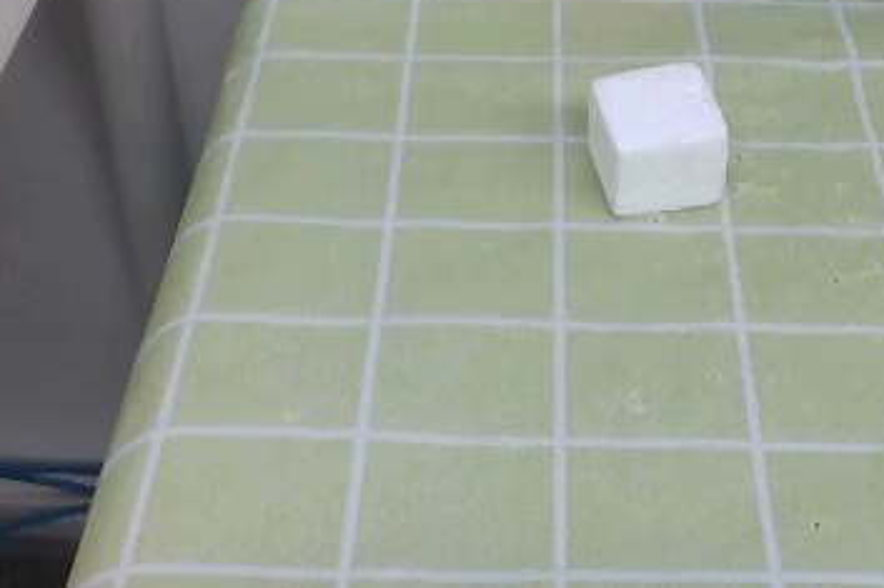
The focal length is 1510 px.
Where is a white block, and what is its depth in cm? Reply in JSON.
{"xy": [657, 126], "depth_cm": 41.8}
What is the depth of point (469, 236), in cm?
41.9
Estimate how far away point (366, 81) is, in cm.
47.4
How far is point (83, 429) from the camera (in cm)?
107.5
